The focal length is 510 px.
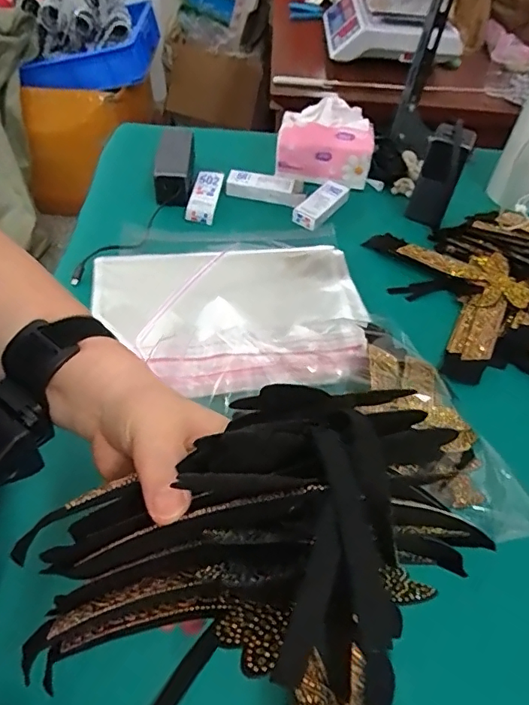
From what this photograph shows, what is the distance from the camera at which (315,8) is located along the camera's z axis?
53.21 inches

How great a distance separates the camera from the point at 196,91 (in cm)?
194.6

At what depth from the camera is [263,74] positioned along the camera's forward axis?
6.248 ft

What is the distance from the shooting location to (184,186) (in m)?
0.73

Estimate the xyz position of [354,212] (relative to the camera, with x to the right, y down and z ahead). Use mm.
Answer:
(138, -215, 779)

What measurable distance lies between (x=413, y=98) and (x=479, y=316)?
43.0cm

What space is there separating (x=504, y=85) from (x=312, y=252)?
2.583ft

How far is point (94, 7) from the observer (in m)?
1.61

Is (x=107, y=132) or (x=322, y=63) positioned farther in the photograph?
(x=107, y=132)

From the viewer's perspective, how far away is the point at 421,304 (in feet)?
2.19

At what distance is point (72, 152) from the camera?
1.67 metres

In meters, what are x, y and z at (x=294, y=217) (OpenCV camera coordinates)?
(0.045, -0.199, 0.749)

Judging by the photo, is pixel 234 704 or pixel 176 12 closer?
pixel 234 704

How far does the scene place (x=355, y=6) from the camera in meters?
1.19

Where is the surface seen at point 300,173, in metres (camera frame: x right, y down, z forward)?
(0.056, -0.282, 0.801)

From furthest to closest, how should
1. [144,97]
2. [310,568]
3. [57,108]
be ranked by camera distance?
[144,97] → [57,108] → [310,568]

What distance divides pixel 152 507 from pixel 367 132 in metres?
0.72

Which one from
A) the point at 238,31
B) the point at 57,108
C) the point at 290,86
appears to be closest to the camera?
the point at 290,86

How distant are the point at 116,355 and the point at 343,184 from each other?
611 mm

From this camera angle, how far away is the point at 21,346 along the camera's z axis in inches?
11.70

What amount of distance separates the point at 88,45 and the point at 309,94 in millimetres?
971

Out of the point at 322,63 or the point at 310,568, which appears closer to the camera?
the point at 310,568

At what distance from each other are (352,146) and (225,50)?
4.603ft
